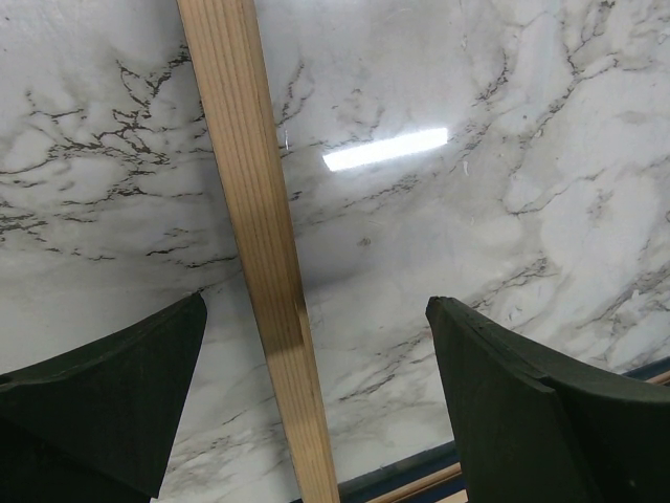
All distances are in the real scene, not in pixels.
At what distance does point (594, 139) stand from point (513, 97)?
0.053m

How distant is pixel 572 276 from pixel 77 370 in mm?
227

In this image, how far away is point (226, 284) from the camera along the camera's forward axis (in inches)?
6.03

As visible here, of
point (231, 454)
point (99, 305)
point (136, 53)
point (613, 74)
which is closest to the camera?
point (136, 53)

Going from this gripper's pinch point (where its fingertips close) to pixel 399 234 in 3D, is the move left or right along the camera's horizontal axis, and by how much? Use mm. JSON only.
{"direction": "right", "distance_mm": 32}

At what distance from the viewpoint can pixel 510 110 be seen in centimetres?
16.1

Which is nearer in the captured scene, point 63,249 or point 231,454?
point 63,249

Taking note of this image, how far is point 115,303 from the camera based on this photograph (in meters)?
0.142

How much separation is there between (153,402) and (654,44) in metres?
0.231

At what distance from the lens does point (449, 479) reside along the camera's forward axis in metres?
0.253

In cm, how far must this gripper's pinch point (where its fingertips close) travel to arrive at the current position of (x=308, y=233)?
2.9

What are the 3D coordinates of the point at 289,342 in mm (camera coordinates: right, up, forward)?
(-18, -32, 152)

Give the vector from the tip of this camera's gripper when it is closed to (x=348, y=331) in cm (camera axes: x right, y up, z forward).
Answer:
(1.1, -1.5, 3.4)

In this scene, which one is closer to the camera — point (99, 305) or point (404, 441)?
point (99, 305)

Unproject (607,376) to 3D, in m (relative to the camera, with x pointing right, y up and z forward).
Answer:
(0.052, -0.023, 0.078)

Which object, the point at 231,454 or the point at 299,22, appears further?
the point at 231,454

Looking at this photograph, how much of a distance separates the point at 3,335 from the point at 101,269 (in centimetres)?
3.9

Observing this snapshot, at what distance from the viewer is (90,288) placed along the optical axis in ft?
0.449

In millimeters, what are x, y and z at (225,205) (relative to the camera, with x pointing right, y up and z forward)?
(-38, 17, 140)

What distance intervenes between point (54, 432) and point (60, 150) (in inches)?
3.29

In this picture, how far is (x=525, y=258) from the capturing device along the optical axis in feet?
0.661

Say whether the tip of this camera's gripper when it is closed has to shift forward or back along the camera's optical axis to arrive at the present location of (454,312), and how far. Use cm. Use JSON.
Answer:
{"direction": "back", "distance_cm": 2.5}

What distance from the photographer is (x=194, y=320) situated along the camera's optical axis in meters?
0.138

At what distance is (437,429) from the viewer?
0.241m

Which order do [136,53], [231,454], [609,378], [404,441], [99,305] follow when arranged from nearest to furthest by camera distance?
[609,378], [136,53], [99,305], [231,454], [404,441]

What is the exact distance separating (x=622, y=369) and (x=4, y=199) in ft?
1.162

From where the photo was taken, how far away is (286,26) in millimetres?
122
